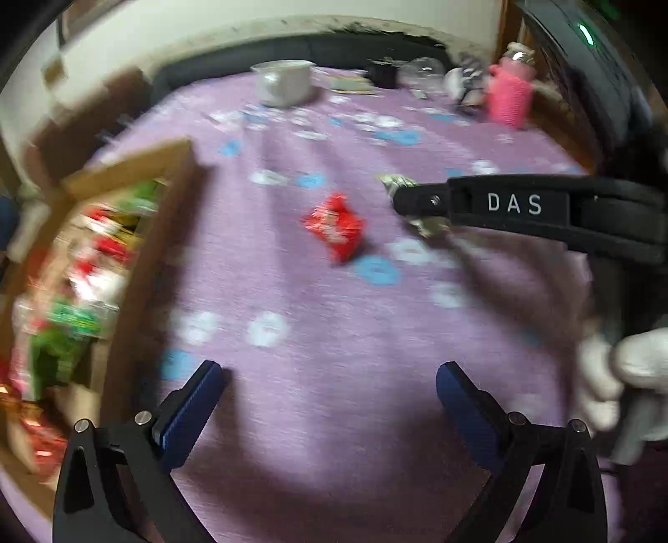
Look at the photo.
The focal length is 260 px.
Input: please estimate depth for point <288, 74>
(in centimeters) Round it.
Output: Approx. 25 centimetres
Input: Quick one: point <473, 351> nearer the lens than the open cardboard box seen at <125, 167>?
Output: Yes
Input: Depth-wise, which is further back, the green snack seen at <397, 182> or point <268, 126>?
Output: Point <268, 126>
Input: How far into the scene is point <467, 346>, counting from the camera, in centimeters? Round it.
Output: Approx. 12 centimetres
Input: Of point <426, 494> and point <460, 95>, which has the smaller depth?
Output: Point <426, 494>
